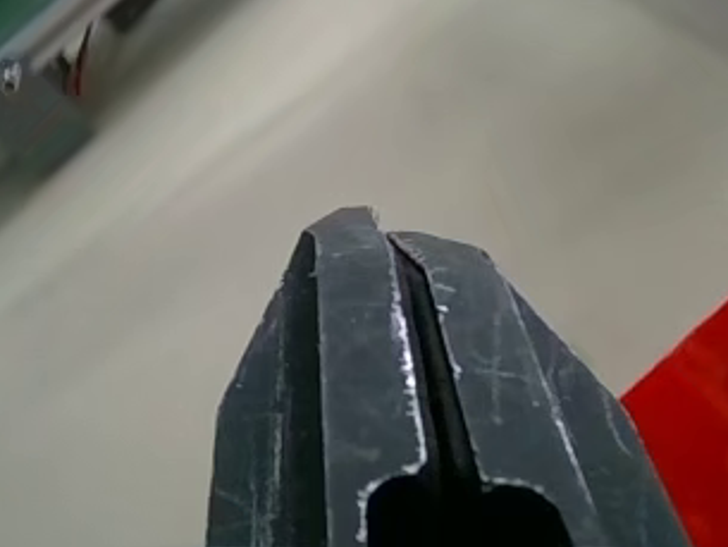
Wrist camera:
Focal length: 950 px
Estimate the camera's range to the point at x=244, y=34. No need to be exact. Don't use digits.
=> forty-eight centimetres
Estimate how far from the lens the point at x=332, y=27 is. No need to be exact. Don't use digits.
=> forty-four centimetres
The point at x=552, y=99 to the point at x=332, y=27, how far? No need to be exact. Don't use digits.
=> fourteen centimetres
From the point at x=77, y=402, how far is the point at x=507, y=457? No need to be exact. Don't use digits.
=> thirty-two centimetres
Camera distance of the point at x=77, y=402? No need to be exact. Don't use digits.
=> thirty-six centimetres
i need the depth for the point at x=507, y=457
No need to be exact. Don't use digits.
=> seven centimetres
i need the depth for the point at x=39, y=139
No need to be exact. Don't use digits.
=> forty-nine centimetres
